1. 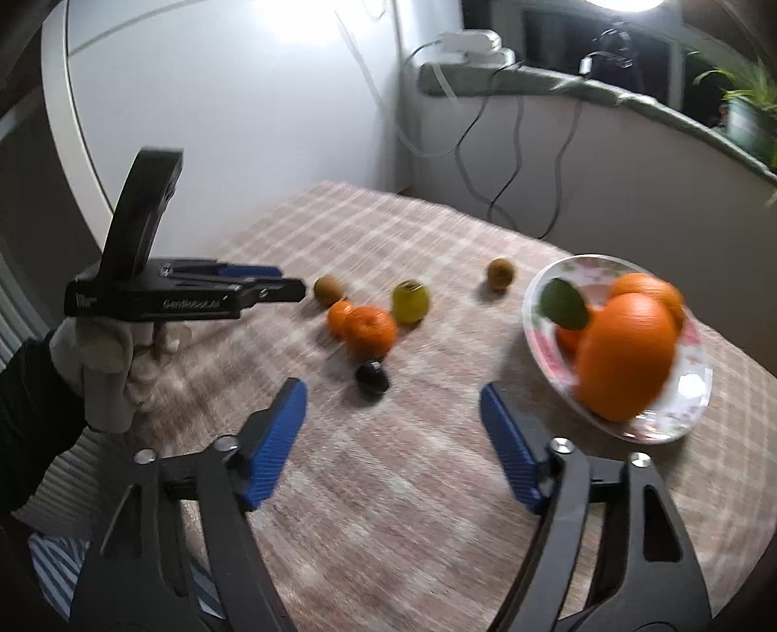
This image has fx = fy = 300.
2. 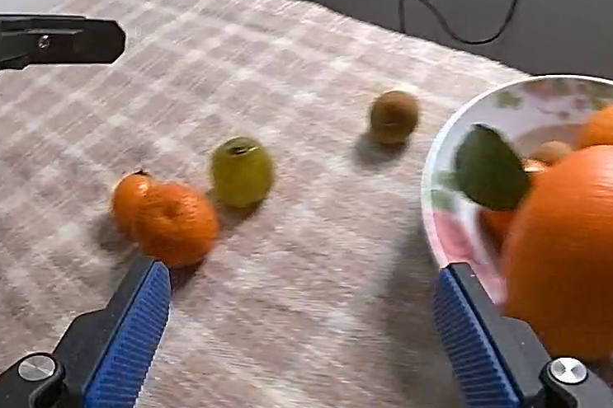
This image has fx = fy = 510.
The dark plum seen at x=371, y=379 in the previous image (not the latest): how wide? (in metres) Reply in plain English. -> Roughly 0.021 m.
